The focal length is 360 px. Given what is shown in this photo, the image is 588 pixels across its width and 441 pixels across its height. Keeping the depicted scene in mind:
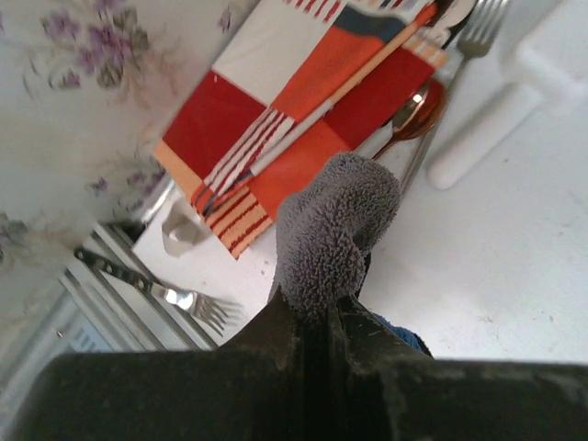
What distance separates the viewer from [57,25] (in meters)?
0.245

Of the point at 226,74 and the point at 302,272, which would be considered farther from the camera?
the point at 226,74

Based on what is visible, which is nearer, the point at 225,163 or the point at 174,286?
the point at 225,163

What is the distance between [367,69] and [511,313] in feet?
0.766

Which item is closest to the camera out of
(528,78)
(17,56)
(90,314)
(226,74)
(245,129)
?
(17,56)

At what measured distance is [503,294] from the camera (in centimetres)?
29.0

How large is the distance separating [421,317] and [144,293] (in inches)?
11.31

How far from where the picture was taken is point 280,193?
326 millimetres

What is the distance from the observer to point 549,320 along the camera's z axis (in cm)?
27.9

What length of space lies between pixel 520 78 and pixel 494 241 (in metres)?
0.129

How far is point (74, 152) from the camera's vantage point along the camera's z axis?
0.324 m

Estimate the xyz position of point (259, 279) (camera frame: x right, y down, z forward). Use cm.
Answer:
(-3.4, 5.7, 35.3)

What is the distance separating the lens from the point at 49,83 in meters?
0.266

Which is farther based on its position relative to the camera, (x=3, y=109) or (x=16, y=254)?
(x=16, y=254)

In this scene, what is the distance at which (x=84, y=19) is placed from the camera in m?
0.256

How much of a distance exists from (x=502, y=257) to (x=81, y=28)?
0.367m

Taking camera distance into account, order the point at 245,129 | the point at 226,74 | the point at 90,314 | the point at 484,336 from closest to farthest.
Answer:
the point at 484,336, the point at 245,129, the point at 226,74, the point at 90,314

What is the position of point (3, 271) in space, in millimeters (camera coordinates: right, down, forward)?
(-284, 48, 348)

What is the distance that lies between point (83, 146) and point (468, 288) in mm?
361

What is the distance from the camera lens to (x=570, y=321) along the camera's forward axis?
275 mm

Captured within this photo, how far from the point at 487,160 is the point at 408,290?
0.420 ft

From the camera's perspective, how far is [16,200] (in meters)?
0.308

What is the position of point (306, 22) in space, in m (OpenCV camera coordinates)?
(0.011, -0.187, 0.335)
